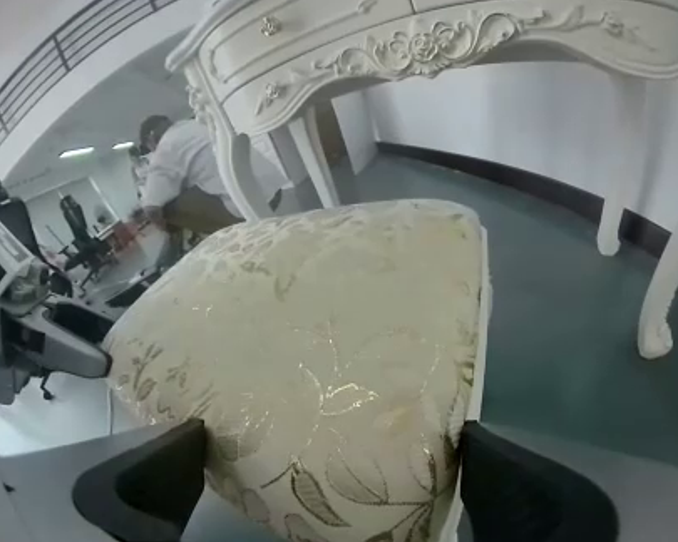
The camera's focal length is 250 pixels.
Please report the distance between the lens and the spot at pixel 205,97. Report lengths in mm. 461 mm
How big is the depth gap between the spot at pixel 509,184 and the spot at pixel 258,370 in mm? 963 mm
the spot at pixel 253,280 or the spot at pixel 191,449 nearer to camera The spot at pixel 191,449
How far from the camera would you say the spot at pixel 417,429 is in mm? 65 mm
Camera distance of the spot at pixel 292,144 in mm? 2106 mm
